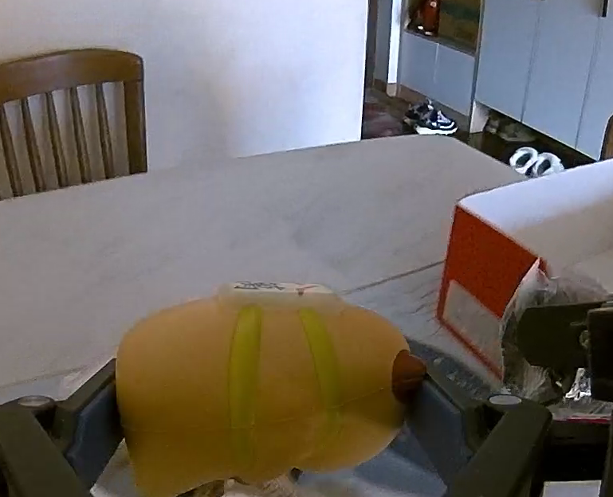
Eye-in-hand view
nearer the camera? the spot at pixel x=399, y=412 or the spot at pixel x=125, y=252 -> the spot at pixel x=399, y=412
How far into the scene is the spot at pixel x=382, y=55, counting from the camera in m? Round it. -> about 3.24 m
I'd like to know the distance between the spot at pixel x=517, y=494 and the spot at pixel x=324, y=410. Answer in m. Round it. -> about 0.06 m
How much is the distance from the spot at pixel x=216, y=433 to the spot at pixel x=382, y=55 in m? Round it. -> about 3.34 m
The spot at pixel x=216, y=433 and the spot at pixel x=544, y=159: which one is nearer to the camera? -> the spot at pixel x=216, y=433
Is the gap between the camera and the spot at pixel x=517, y=494 smaller than 0.2 m? Return a boolean. -> true
Calculate the distance from the spot at pixel x=399, y=412 to the spot at pixel x=125, y=252. Answer in m. Round it. -> about 0.46 m
